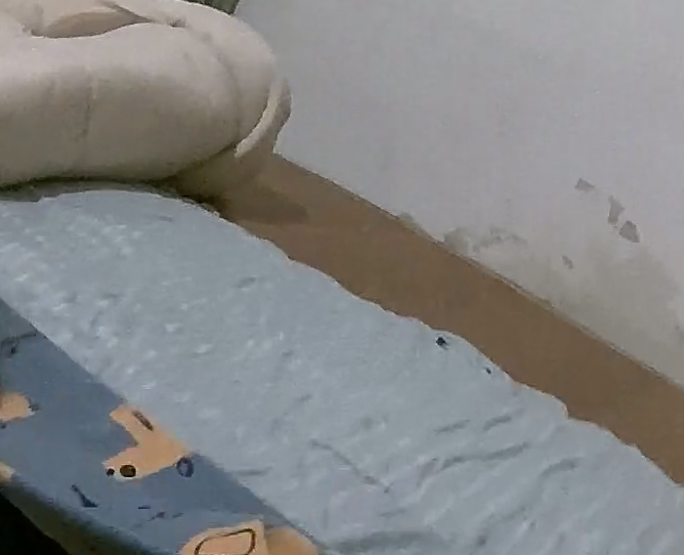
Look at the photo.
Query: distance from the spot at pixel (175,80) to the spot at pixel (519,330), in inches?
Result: 25 inches
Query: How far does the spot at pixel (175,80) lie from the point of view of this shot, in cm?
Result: 90 centimeters
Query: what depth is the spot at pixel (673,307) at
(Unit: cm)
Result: 134 centimeters
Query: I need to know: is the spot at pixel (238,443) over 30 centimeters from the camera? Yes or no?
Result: yes
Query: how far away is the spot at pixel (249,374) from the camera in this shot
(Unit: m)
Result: 0.51 meters
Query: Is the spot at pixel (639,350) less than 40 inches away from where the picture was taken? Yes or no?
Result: no
